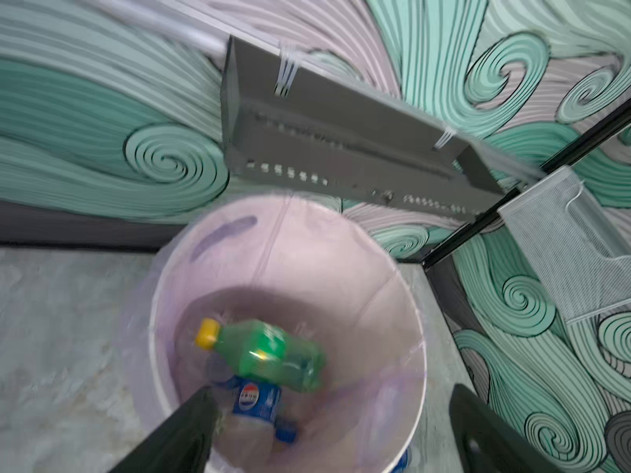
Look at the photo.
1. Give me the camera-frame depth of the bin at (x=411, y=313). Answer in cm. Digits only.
30.0
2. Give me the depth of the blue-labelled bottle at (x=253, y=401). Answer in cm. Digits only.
33.9
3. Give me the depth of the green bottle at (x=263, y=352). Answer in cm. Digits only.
34.4
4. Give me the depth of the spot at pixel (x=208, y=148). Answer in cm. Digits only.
41.0
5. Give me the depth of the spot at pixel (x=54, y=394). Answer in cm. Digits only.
36.7
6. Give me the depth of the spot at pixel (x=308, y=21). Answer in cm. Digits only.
30.2
